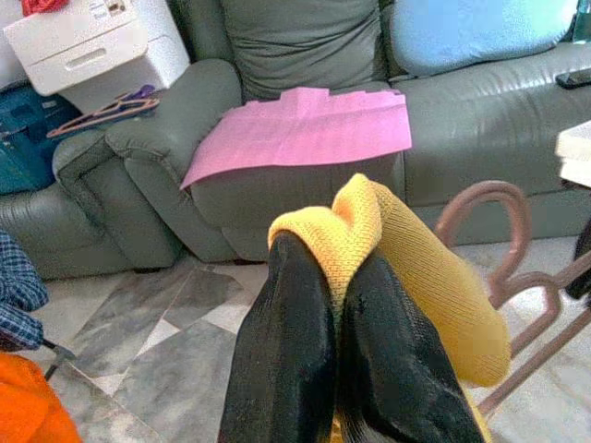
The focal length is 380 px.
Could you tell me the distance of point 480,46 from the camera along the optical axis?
1.02 m

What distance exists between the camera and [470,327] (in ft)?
0.38

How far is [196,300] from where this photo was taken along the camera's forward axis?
4.059ft

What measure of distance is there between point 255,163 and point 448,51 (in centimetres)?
64.6

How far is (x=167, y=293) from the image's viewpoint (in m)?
1.30

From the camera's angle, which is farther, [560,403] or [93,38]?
[93,38]

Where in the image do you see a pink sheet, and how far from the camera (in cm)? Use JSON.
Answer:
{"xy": [305, 134], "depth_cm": 96.3}

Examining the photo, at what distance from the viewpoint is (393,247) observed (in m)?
0.10

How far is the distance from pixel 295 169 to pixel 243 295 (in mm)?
504

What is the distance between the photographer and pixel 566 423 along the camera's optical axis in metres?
0.73

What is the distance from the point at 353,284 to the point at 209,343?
110.7 centimetres

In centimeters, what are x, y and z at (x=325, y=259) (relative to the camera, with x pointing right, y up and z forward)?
(0.6, -0.8, 7.5)

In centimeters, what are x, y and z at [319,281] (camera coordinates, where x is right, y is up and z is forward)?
(0.4, -1.1, 6.9)

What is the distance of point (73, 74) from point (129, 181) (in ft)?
1.14

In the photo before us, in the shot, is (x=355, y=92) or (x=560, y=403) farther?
(x=355, y=92)

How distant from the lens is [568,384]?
784 millimetres

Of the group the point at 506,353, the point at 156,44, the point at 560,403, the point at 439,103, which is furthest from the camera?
the point at 156,44

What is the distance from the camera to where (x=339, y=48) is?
120.9 cm
